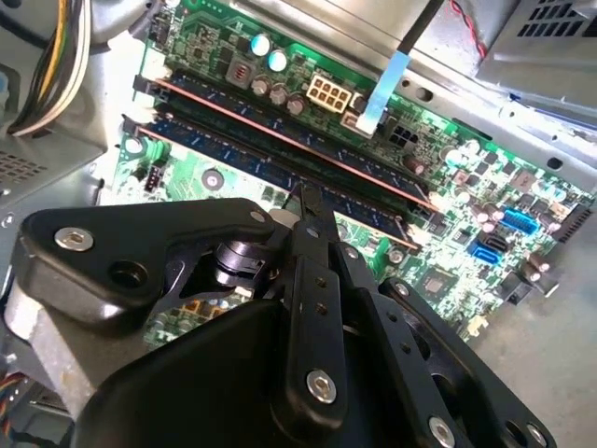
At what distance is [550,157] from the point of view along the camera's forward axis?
0.199 metres

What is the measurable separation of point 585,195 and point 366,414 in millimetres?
201

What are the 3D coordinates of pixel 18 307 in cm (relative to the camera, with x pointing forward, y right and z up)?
(6.7, -5.1, -1.5)

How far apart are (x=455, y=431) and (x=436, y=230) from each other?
15.6 centimetres

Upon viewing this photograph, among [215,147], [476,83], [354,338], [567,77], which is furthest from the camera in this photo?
[476,83]

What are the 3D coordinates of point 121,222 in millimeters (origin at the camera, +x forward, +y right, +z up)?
(79, -38, 0)

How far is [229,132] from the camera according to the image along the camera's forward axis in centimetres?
17.9

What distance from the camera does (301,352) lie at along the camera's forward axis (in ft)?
0.222

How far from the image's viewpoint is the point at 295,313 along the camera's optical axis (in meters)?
0.078

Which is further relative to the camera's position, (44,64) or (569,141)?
(569,141)

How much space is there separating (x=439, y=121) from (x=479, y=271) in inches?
3.82

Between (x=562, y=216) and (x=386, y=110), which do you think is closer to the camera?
(x=386, y=110)

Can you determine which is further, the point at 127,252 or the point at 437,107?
the point at 437,107

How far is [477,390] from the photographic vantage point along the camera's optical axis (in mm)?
85

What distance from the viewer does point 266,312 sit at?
0.084 m

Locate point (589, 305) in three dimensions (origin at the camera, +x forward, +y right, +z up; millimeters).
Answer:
(184, 147, -41)

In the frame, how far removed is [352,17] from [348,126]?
0.176 feet

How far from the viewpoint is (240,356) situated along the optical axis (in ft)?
0.227

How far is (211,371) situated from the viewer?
0.209 ft

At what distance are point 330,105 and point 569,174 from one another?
0.139 m

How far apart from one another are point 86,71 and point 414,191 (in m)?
0.172

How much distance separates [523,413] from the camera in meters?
0.082

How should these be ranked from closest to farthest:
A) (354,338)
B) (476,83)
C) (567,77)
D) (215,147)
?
(354,338) → (567,77) → (215,147) → (476,83)
